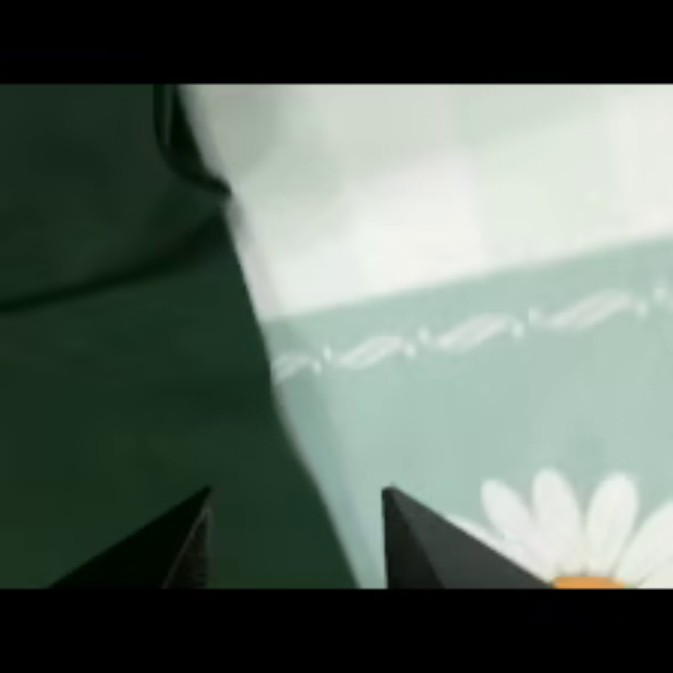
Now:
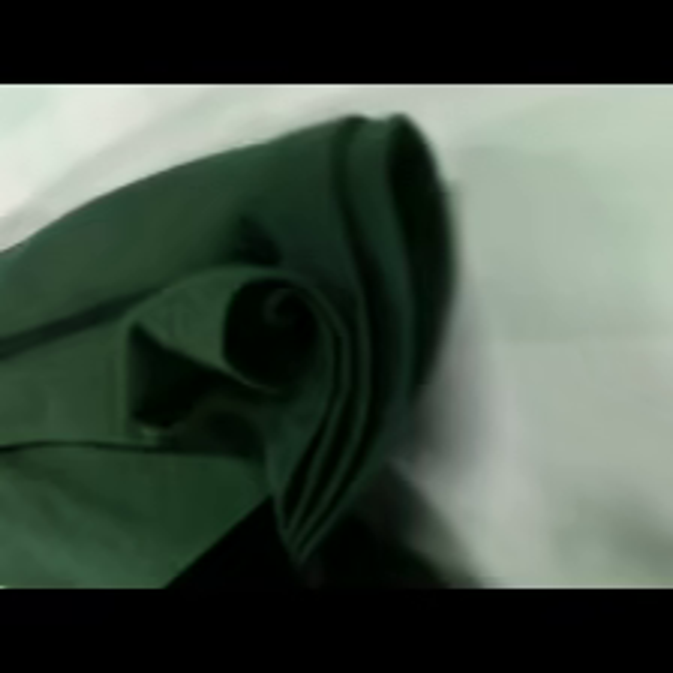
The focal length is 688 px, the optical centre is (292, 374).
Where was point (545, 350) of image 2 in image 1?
out of view
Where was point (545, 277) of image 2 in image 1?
out of view
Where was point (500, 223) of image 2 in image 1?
out of view
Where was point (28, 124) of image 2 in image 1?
out of view
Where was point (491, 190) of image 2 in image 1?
out of view
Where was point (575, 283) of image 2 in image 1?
out of view
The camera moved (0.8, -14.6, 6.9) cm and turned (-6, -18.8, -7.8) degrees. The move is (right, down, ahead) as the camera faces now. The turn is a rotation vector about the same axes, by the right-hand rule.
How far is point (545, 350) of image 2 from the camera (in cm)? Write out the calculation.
Same point in image 1: out of view, so can't triangulate
Estimated depth ≈ 13.4 cm
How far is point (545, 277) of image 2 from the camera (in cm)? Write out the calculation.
Same point in image 1: out of view, so can't triangulate
Estimated depth ≈ 12.7 cm
